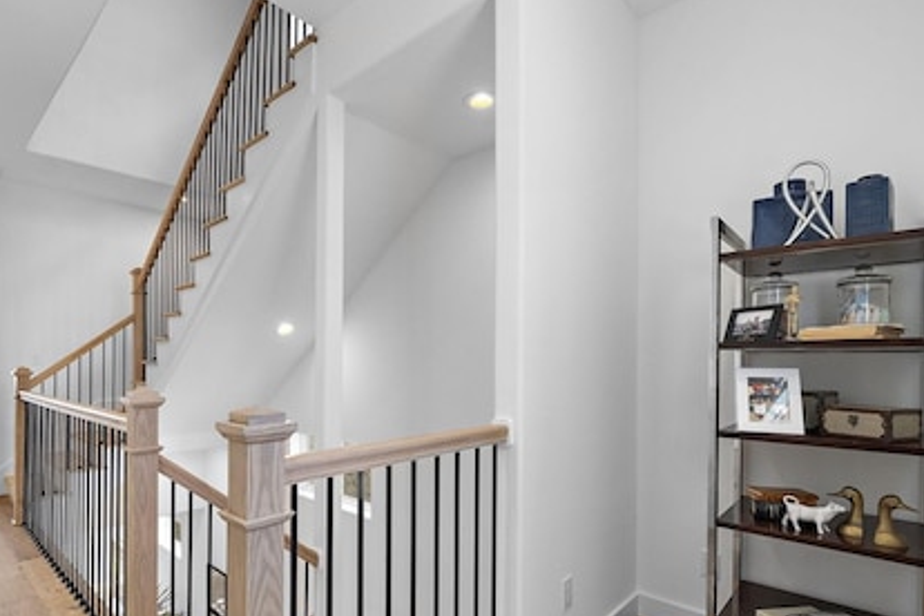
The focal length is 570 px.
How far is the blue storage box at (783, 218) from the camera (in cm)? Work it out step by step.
Opposite edges: (751, 211), (834, 211)
Real span ≈ 27.3 cm
Span in pixels = 834 − 751 = 83 px
Depth = focal length × real span / span in pixels = 570 × 27.3 / 83 = 187.5 cm
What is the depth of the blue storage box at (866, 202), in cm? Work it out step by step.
Opposite edges: (869, 174), (869, 235)
Real span ≈ 18.7 cm
Span in pixels = 235 − 174 = 61 px
Depth = focal length × real span / span in pixels = 570 × 18.7 / 61 = 174.7 cm
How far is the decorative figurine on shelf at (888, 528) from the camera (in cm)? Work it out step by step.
Opposite edges: (900, 496), (884, 549)
Real span ≈ 15.8 cm
Span in pixels = √((900 − 884)² + (549 − 496)²) = 55 px
Depth = focal length × real span / span in pixels = 570 × 15.8 / 55 = 163.7 cm
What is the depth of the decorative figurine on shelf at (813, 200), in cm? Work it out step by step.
Opposite edges: (812, 159), (821, 239)
Real span ≈ 26.0 cm
Span in pixels = √((821 − 812)² + (239 − 159)²) = 81 px
Depth = focal length × real span / span in pixels = 570 × 26.0 / 81 = 183.0 cm
